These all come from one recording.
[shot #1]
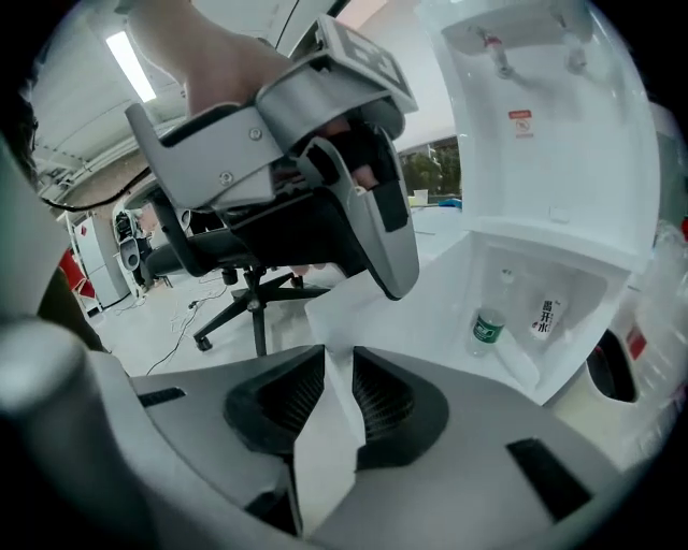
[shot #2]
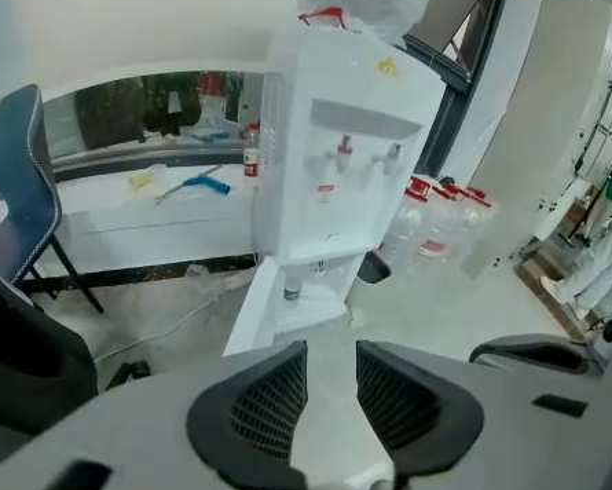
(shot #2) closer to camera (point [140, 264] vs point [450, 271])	Point [140, 264]
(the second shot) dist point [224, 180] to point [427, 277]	110.6 centimetres
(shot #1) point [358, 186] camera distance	8.8 centimetres
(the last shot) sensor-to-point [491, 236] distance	96.6 centimetres
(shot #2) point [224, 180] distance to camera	73.4 centimetres
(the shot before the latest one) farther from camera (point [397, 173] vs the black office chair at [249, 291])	The black office chair at [249, 291]
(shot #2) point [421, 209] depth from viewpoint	75.8 centimetres
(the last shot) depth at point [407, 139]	36.2 centimetres
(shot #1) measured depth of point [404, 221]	9.6 centimetres
